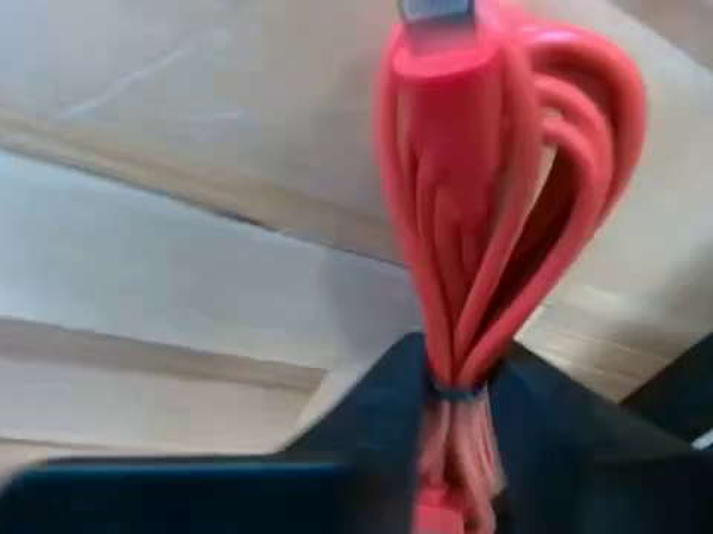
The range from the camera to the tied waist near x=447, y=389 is 0.09 m.
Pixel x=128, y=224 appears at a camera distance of 0.09 m.
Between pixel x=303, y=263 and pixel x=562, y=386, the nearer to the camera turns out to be pixel x=562, y=386.
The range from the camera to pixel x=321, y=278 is 0.10 m.
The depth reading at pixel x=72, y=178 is 0.08 m.
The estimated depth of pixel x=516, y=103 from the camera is 0.07 m.
